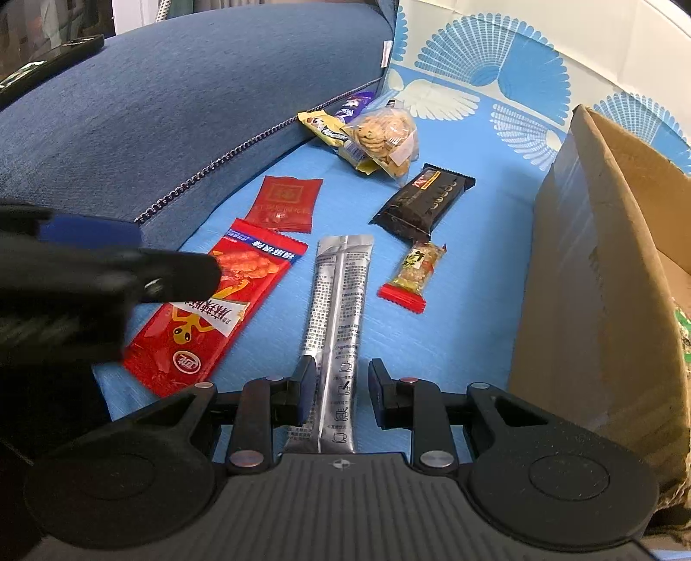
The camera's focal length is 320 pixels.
Camera-to-point (274, 189) range, in m?
0.266 m
Say the depth of point (533, 184). (Unit: m)
0.334 m
So how far away from us is point (185, 404) in this picture, in m?
0.080 m
What distance is point (396, 420) from the camera at, in m?
0.095 m
From the viewpoint of this shot, is point (319, 20) under 0.22 m away? (yes/no)
no
What's the range from the camera to point (399, 171), in m?
0.283 m
Checking: how far is point (152, 165) from my camera right now, in m?
0.191 m
